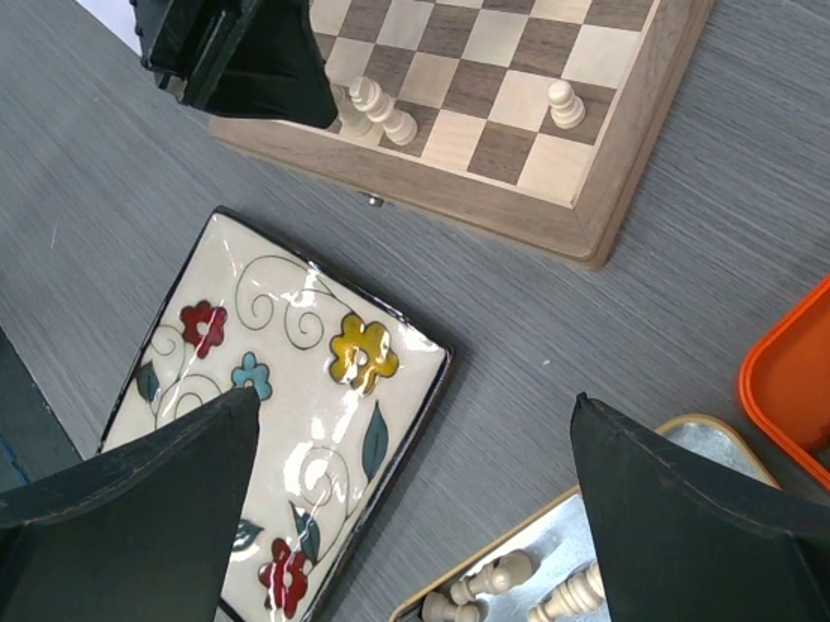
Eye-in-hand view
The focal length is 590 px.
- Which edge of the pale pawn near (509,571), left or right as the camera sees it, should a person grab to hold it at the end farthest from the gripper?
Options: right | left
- right
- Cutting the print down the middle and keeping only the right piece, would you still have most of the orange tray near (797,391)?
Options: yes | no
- yes
